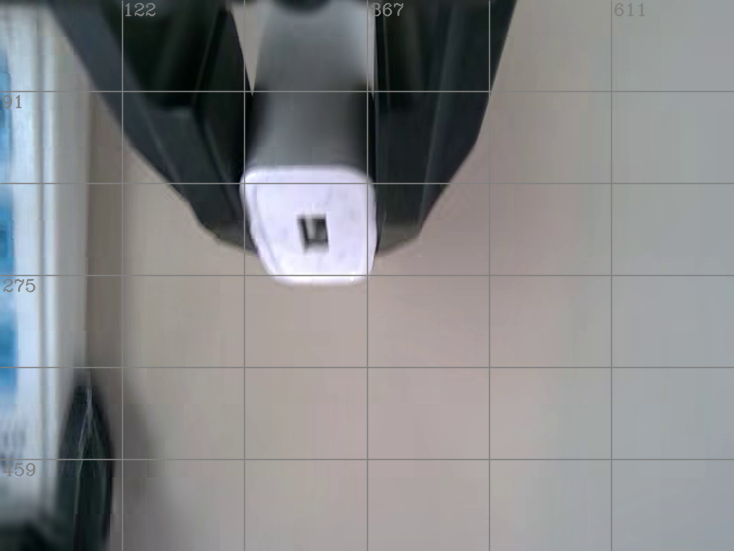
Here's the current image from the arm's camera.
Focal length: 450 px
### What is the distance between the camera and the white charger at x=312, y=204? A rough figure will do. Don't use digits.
seven centimetres

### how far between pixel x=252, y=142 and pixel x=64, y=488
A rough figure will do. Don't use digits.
seventeen centimetres

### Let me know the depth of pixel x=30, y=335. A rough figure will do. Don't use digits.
sixteen centimetres

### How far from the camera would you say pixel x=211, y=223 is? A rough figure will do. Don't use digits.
eight centimetres

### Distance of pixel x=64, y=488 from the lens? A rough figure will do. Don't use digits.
seventeen centimetres

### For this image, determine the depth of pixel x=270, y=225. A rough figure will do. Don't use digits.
eight centimetres

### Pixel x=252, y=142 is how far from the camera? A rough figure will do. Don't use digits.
seven centimetres

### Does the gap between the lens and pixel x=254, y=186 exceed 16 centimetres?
no

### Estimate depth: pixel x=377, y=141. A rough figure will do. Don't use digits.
six centimetres

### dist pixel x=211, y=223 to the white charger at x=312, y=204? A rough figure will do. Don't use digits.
two centimetres

